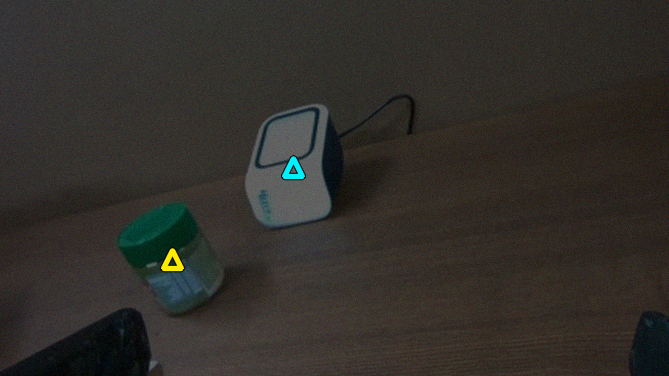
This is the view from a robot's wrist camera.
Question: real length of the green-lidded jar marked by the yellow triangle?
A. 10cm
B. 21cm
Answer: A

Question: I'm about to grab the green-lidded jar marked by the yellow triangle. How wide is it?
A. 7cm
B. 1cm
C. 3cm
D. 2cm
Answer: A

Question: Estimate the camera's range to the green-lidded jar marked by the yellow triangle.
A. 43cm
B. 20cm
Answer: A

